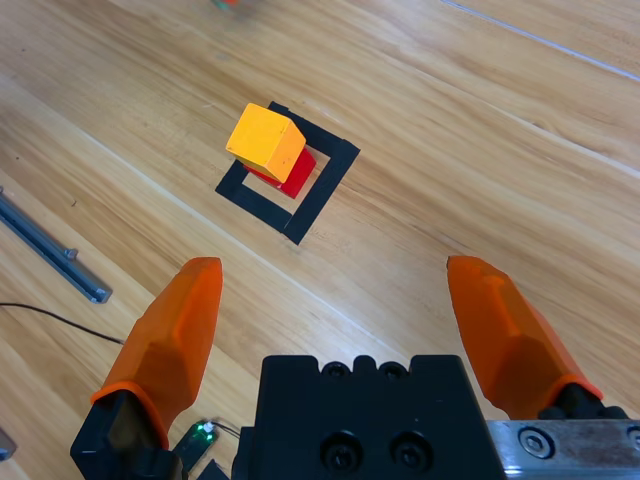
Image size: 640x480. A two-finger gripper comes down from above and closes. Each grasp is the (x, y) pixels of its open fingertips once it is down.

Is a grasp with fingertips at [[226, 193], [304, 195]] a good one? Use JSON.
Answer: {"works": false, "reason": "slips"}

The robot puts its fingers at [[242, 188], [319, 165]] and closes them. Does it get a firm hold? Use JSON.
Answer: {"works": false, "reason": "slips"}

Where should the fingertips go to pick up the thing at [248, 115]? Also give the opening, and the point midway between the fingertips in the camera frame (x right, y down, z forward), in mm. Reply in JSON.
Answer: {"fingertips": [[237, 170], [312, 141]], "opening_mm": 66, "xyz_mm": [-36, -74, 313]}

